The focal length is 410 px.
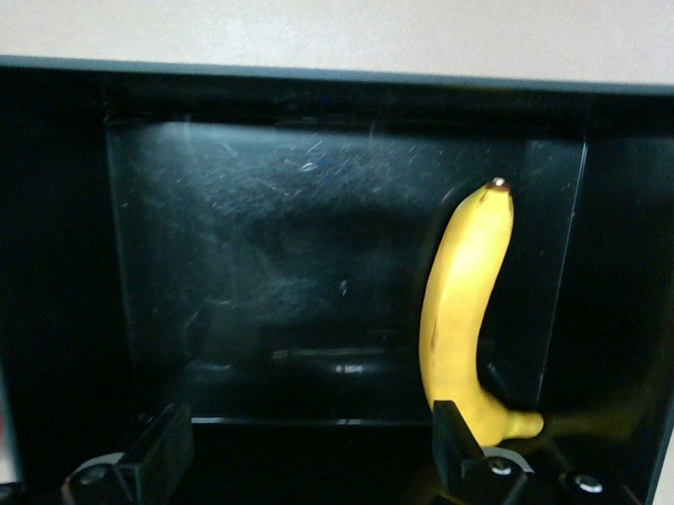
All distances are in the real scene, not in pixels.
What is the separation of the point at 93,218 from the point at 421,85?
201 millimetres

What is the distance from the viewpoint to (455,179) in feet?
0.867

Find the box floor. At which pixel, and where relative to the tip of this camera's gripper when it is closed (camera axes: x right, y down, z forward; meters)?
[262, 242], offset (-0.041, -0.072, 0.107)

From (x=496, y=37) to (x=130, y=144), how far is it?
0.233m

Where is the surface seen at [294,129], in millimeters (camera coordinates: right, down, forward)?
(-28, -79, 253)

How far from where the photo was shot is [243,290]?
0.280 m

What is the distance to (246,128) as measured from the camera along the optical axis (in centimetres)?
25.2

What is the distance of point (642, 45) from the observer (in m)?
0.247

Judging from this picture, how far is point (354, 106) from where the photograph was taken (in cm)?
21.7

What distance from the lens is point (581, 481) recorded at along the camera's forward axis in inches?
3.76

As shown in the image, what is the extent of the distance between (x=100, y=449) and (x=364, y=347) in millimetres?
182

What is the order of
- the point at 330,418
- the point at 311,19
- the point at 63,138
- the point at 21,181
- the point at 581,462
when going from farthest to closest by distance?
the point at 330,418 → the point at 581,462 → the point at 311,19 → the point at 63,138 → the point at 21,181

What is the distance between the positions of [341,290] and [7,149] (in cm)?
19.3

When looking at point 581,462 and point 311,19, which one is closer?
point 311,19

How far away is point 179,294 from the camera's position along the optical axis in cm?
27.9

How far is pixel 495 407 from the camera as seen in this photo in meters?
0.285

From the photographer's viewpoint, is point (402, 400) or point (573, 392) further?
point (402, 400)

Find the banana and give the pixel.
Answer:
[463,305]

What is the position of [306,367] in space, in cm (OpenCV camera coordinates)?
(-2.4, 8.1, 29.7)
